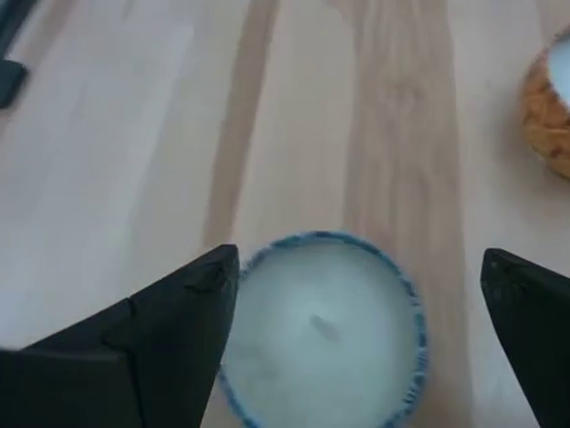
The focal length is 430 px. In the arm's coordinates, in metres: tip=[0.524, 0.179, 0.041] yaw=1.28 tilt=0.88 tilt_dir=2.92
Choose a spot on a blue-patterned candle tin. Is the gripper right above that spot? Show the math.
Blue-patterned candle tin: at (318, 329)
Going straight down, the gripper lands at: (361, 287)
Gap right in the picture ≈ -0.012 m
Gap up in the picture ≈ -0.012 m
Picture right, in the arm's axes = (cos(yaw), sin(yaw)) = (cos(1.28), sin(1.28)) = (0.287, 0.958)
Picture up, in the arm's axes = (-sin(yaw), cos(yaw)) = (-0.958, 0.287)
Move = gap right × picture right + gap up × picture up = -0.012 × (0.287, 0.958) + (-0.012) × (-0.958, 0.287) = (0.008, -0.015) m
New position = tip + move = (0.524, 0.179) + (0.008, -0.015) = (0.532, 0.164) m
Distance to move = √(0.008² + (-0.015)²) = 0.017 m
Lined up (within 0.02 m)? 0.017 < 0.02, so yes
